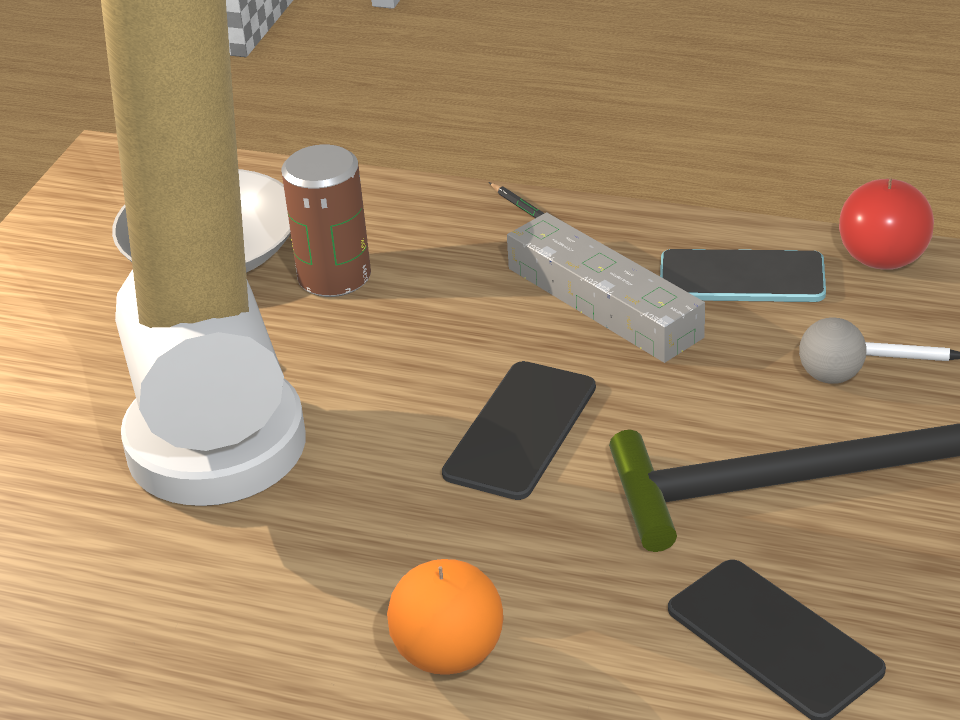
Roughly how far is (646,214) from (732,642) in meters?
0.54

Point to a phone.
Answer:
(746, 274)

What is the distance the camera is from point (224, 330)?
4.473 feet

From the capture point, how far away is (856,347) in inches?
58.40

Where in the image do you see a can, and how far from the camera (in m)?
[326,220], 1.595 m

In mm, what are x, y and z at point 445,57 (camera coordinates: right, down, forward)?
(-68, -600, 3697)

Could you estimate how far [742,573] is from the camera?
1341 millimetres

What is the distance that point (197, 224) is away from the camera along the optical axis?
4.333 ft

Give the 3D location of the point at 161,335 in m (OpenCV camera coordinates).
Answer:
(-0.234, -0.018, 1.371)

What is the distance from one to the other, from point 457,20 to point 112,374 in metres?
2.36

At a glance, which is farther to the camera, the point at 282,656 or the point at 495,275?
the point at 495,275

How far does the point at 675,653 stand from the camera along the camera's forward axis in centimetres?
129.6

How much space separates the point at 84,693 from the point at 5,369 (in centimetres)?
39.4

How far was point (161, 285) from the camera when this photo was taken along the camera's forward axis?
1.35 metres

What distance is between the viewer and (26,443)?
59.70 inches

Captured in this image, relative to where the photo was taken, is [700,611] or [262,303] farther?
[262,303]

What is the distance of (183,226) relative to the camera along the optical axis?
4.323 feet

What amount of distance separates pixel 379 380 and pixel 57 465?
0.887 ft
